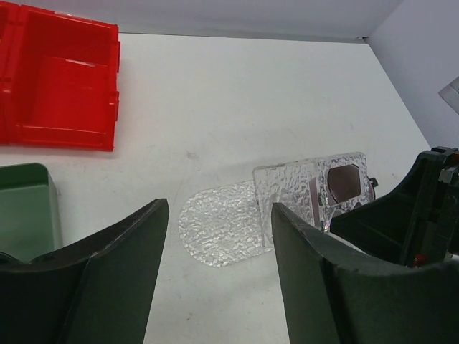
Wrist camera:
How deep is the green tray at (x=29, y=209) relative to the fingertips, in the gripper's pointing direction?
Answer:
around 100 mm
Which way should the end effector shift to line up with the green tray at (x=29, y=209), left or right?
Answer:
left
